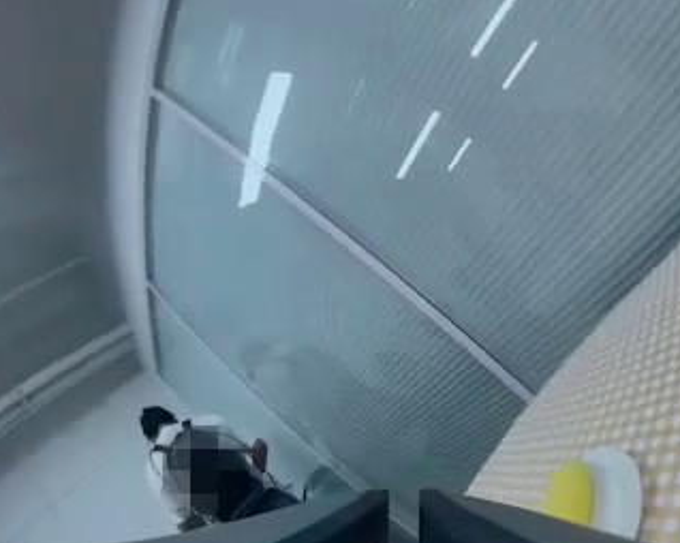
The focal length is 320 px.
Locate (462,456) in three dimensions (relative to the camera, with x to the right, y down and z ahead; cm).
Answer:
(40.6, 62.4, 92.5)

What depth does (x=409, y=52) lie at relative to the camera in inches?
25.74

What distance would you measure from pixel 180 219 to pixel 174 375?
141.9 centimetres

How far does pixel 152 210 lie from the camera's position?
1.555 metres

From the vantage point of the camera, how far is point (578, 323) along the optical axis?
599 mm

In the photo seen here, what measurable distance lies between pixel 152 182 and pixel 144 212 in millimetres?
202

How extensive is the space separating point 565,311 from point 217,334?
4.941 feet

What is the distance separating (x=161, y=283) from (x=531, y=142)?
1855 mm

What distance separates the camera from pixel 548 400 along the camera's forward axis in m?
0.450

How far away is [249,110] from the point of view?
3.208ft

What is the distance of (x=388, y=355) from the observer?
0.973m

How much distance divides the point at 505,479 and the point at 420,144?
0.693 m

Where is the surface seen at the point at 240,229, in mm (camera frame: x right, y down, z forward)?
(-357, -153, 1186)

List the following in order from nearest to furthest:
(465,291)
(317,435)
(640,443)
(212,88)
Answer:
(640,443) < (465,291) < (212,88) < (317,435)

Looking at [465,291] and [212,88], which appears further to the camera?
[212,88]

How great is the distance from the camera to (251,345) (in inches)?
56.31

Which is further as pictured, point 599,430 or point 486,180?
point 486,180

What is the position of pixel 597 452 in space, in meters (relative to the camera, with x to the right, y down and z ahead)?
(0.286, 0.196, 0.254)

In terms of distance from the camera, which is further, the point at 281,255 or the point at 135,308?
the point at 135,308

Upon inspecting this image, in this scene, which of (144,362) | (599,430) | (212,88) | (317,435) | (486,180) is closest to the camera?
(599,430)

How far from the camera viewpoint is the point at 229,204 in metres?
1.178

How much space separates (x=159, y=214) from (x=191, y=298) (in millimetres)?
430

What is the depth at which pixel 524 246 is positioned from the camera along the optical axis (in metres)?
0.635
